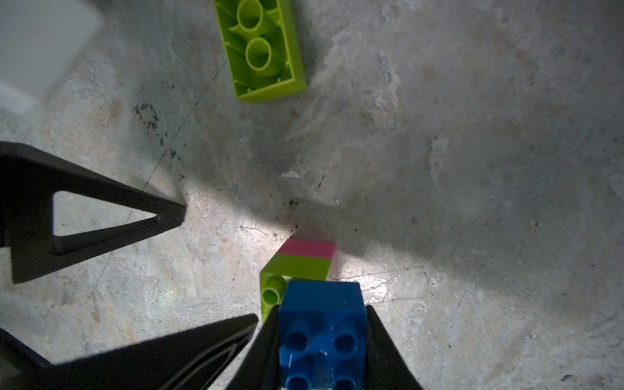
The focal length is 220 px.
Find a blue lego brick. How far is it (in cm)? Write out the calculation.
Location: (321, 309)
Edges: (280, 334), (365, 334)
Span in pixels = 365 - 280 = 85 px
Real span ~ 3.0 cm
Depth = focal length * real span / span in pixels = 220 * 3.0 / 85 = 7.8 cm
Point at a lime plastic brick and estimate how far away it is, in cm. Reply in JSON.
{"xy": [256, 23], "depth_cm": 10.6}
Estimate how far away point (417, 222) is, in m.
0.12
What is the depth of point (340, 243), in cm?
13.2
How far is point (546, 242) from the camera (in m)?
0.11
